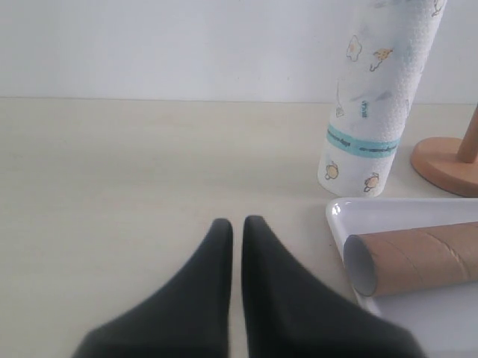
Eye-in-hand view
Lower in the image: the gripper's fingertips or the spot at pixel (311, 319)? the spot at pixel (311, 319)
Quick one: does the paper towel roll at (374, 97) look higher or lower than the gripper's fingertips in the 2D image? higher
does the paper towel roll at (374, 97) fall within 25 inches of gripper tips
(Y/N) Y
